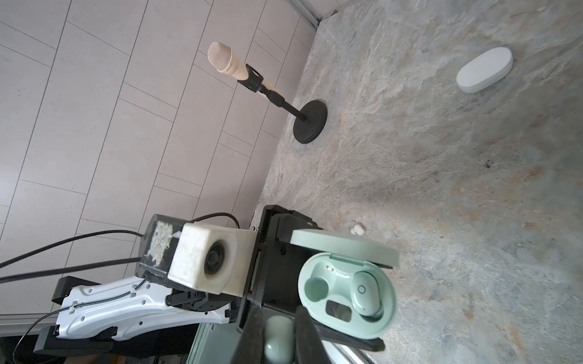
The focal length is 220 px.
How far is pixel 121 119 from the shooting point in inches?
21.27

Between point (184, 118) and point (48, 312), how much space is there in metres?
0.588

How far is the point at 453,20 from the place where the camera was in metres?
0.421

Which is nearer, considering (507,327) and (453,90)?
(507,327)

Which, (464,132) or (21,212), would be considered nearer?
(464,132)

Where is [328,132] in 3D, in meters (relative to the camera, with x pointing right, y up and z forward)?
(0.092, 0.115, 0.575)

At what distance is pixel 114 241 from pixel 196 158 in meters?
0.311

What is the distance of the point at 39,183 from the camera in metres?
0.469

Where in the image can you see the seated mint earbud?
[363, 293]

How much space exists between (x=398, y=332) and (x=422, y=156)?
10.53 inches

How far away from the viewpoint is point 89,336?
0.323 m

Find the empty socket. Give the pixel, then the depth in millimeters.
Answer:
[316,288], 128 millimeters

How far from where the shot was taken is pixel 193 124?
2.106 ft

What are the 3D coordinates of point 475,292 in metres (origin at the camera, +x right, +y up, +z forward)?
(0.237, -0.135, 0.297)

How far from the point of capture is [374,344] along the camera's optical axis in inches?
5.21

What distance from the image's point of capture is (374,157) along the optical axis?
1.502ft

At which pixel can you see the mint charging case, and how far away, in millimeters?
[342,246], 117 millimeters

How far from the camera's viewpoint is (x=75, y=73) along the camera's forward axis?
0.477m

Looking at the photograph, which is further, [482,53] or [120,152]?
[120,152]

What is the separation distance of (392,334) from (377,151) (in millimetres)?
301
